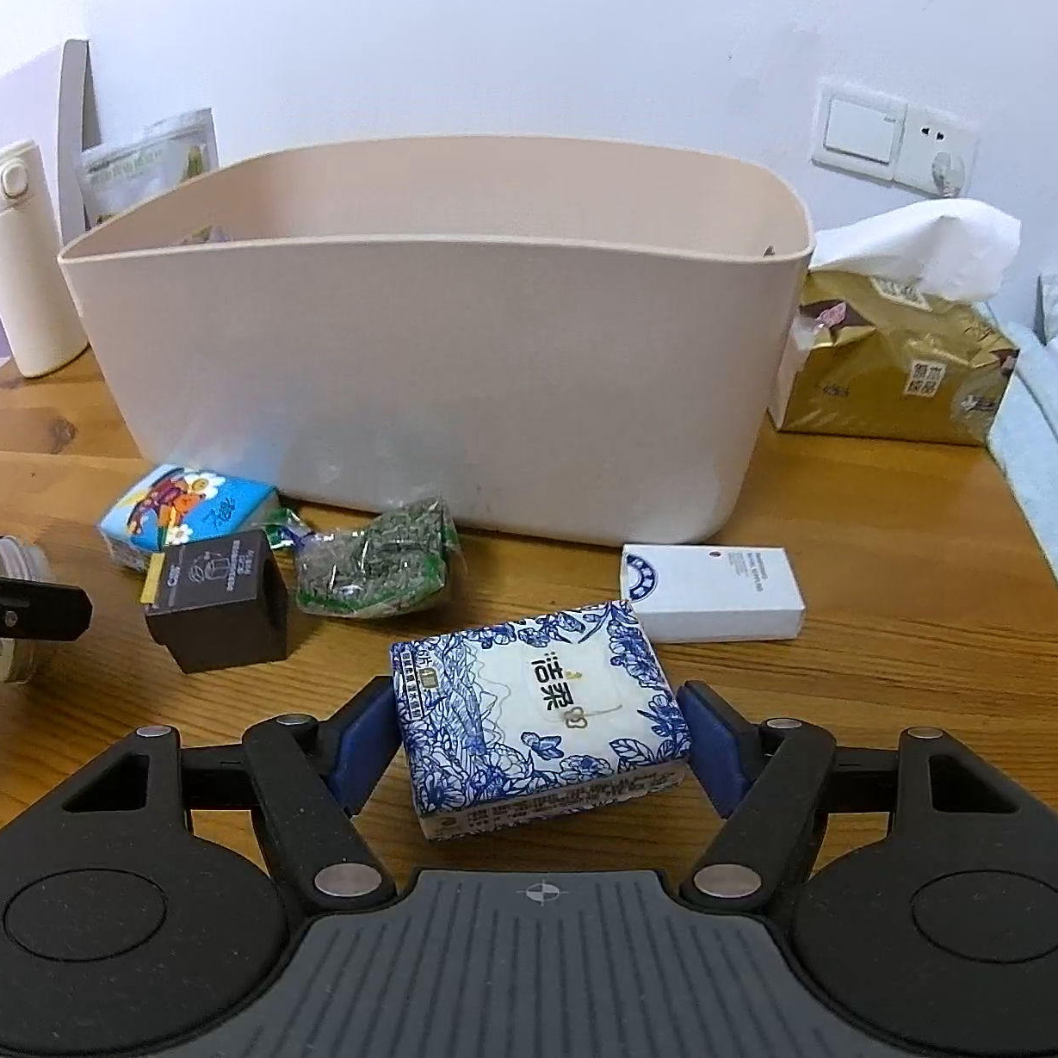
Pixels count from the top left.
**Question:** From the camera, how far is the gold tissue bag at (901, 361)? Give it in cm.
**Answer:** 26.2 centimetres

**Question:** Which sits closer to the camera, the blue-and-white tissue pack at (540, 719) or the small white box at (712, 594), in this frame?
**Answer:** the blue-and-white tissue pack

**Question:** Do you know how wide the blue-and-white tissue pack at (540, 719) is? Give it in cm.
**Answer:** 5.7 centimetres

